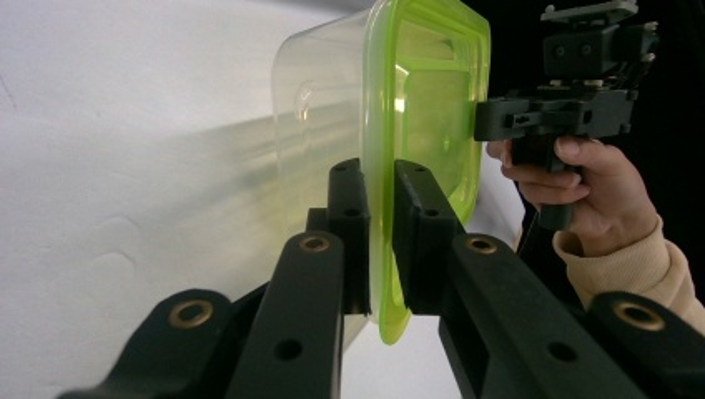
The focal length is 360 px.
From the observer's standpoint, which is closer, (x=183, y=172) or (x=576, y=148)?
(x=183, y=172)

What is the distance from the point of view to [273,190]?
0.521 ft

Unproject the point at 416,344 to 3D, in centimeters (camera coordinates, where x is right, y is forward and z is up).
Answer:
(3.7, 20.2, -8.2)

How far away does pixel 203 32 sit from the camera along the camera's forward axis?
0.157 m

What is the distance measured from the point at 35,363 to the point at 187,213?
5.5 centimetres

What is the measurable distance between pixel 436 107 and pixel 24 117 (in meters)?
0.170

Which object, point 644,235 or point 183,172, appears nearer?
point 183,172

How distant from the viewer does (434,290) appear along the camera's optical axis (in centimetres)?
8.5

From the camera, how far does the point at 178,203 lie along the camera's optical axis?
0.123m

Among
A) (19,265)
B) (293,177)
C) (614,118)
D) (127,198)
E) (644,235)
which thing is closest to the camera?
(19,265)

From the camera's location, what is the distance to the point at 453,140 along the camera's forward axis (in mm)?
211

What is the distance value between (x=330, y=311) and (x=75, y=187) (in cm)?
8.9

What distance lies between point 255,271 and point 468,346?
90 millimetres

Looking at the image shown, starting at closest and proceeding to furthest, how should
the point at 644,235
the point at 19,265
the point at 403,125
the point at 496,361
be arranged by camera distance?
the point at 496,361, the point at 19,265, the point at 403,125, the point at 644,235

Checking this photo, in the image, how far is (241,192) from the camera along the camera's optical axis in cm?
14.6

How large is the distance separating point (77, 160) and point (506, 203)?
0.430 meters

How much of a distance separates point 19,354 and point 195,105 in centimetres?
9.5

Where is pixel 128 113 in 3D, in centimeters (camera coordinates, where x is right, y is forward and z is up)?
(-7.4, 12.0, 2.9)

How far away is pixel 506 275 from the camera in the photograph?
6.5cm

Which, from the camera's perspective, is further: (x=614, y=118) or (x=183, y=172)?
(x=614, y=118)

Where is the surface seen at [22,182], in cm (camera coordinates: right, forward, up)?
(-8.5, 9.2, 0.4)

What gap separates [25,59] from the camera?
102 mm

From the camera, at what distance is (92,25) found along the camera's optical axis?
0.394 ft
